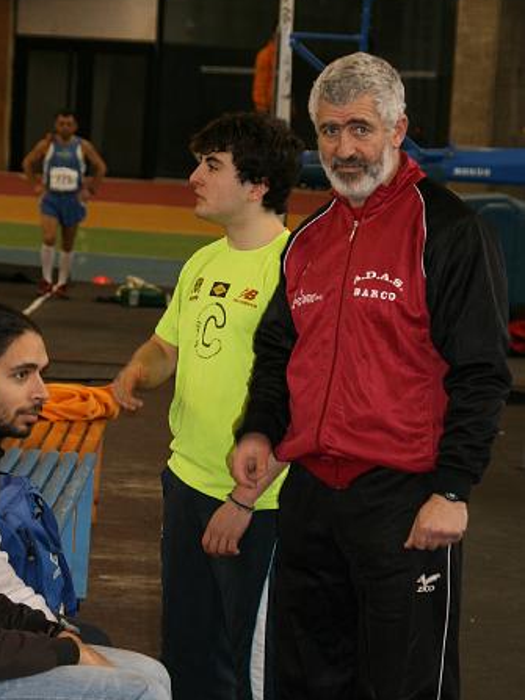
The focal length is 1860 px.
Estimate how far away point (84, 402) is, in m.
7.863
